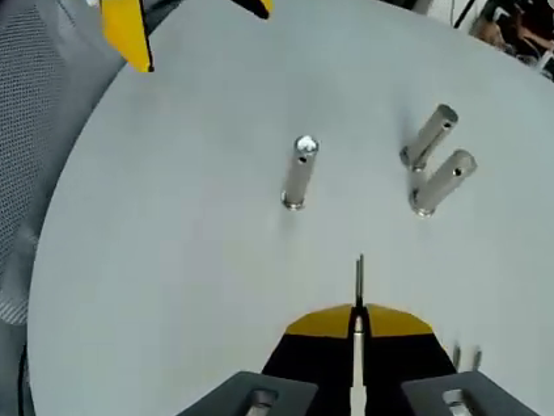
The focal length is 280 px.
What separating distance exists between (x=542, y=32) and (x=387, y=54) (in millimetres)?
2195

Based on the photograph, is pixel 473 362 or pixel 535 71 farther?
pixel 535 71

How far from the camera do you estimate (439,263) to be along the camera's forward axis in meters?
0.183

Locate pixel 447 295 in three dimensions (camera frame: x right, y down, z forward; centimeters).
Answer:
(12.2, 7.0, 17.2)

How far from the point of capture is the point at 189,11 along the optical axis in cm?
31.5

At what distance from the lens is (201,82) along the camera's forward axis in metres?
0.246

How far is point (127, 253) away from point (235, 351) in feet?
0.311

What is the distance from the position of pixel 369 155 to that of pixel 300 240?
9.8 centimetres

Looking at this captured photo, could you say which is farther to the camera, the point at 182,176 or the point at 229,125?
the point at 229,125

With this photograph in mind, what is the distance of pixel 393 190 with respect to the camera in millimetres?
209

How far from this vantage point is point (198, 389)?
140 mm

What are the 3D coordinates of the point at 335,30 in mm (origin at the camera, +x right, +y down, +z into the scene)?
(68, -237, 313)

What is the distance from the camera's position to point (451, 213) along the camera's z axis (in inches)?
8.00

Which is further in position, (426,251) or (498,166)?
(498,166)

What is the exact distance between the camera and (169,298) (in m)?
0.163

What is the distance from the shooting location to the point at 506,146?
0.251 metres

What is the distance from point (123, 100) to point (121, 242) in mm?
143

